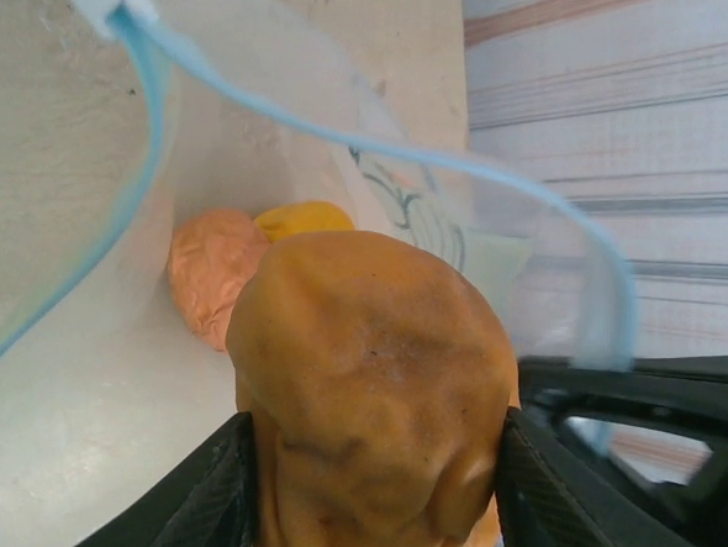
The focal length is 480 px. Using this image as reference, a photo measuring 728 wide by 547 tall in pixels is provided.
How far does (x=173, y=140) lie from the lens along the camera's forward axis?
29.0 cm

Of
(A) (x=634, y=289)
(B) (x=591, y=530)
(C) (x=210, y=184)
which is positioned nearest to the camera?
(B) (x=591, y=530)

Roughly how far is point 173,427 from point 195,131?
18.7cm

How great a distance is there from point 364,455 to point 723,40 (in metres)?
0.566

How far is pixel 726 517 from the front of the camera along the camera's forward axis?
13.5cm

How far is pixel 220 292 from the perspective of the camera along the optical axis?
0.847 feet

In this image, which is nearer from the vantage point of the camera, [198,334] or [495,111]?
[198,334]

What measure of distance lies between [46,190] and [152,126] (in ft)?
0.226

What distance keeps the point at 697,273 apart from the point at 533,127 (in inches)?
9.62

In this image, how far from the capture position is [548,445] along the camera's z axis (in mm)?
78

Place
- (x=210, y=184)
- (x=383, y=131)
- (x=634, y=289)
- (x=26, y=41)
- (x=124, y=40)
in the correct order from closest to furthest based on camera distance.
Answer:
(x=26, y=41) → (x=124, y=40) → (x=210, y=184) → (x=383, y=131) → (x=634, y=289)

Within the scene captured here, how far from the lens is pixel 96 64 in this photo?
0.834 feet

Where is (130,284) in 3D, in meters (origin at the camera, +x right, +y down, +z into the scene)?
(-0.135, 0.006, 0.277)

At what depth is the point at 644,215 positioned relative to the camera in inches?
20.80

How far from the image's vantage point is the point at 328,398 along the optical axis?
80 mm

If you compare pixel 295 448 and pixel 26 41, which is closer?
pixel 295 448

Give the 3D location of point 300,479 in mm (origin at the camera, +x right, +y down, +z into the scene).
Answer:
(-11, 35, 81)

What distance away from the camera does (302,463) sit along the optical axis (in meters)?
0.081

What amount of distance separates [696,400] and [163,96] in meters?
0.294

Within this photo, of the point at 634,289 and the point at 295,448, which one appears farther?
the point at 634,289

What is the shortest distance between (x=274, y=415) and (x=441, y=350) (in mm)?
31

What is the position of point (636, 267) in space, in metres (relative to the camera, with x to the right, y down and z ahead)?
(0.312, -0.007, 0.546)

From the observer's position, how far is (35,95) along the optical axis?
0.769ft
